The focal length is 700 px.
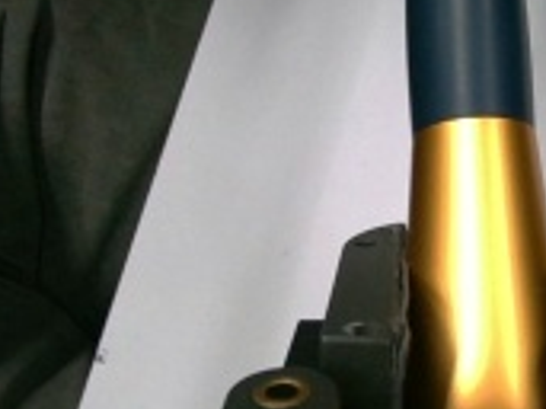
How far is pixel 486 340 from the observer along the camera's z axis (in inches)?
3.44

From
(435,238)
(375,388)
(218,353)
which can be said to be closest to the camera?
(375,388)

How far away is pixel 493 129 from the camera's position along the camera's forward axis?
100 millimetres

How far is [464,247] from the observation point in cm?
9.3

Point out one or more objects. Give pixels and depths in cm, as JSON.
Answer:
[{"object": "gold ferrule", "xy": [477, 292], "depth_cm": 9.0}]

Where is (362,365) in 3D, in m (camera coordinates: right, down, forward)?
(0.010, 0.017, 0.074)

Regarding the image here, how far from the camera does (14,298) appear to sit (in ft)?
1.09

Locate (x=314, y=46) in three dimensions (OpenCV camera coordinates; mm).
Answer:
(14, -51, 226)

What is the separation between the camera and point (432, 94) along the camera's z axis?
0.11 meters

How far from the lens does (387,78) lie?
0.22 metres

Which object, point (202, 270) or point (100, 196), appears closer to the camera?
point (202, 270)

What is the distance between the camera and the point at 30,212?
33.3 centimetres

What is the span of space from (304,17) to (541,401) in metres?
0.17

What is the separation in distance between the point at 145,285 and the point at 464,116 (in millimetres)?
128

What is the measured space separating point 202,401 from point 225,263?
0.04 meters

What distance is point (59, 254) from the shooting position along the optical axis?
344 millimetres

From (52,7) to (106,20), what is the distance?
24 mm
